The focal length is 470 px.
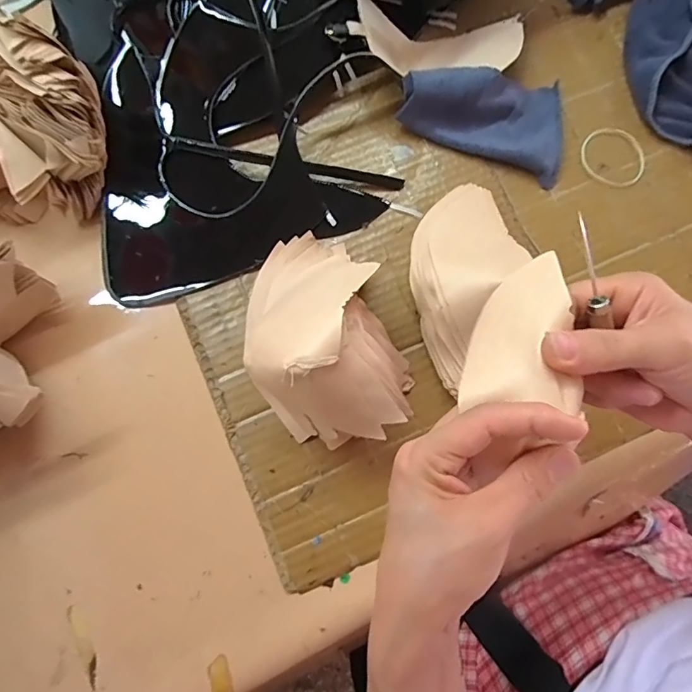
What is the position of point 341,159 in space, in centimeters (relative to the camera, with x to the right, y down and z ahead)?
(-0.4, -16.4, 41.1)

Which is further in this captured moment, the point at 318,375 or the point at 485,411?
the point at 318,375

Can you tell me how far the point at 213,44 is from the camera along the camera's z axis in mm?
480

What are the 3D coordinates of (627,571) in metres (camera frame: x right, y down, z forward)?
(0.214, 0.171, 0.354)

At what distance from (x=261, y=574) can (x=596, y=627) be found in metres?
0.235

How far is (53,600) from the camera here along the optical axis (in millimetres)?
337

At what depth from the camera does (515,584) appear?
1.196ft

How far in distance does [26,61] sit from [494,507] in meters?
0.424

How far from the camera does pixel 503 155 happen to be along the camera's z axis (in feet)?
1.303

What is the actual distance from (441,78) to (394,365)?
0.780 feet

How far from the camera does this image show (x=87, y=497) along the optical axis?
359mm

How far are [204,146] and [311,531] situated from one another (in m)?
0.320

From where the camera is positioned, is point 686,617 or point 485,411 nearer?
point 485,411

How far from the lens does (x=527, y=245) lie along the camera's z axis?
39.4 centimetres

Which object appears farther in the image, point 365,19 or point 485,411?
point 365,19

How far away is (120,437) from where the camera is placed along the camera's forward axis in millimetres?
370

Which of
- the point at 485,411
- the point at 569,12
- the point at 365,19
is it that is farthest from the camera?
the point at 569,12

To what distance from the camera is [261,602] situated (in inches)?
13.31

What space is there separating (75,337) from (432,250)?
294mm

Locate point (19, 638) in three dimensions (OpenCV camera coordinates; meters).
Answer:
(-0.231, 0.207, 0.331)

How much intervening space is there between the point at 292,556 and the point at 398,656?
0.146m

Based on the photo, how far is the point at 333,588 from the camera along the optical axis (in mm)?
341

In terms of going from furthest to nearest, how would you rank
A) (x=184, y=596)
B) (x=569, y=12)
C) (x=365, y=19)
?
1. (x=569, y=12)
2. (x=365, y=19)
3. (x=184, y=596)
